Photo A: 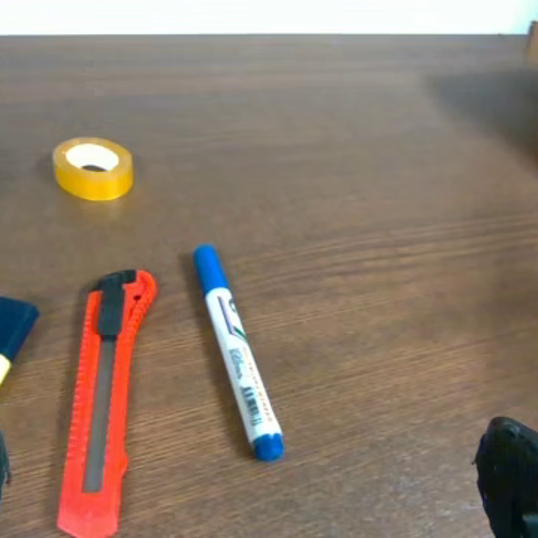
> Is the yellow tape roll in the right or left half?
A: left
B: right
A: left
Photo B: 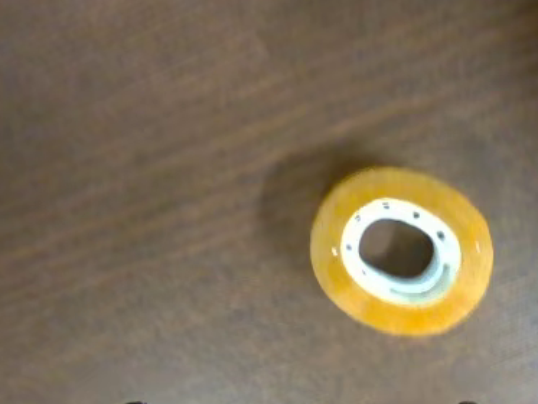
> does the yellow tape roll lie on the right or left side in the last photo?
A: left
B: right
B: right
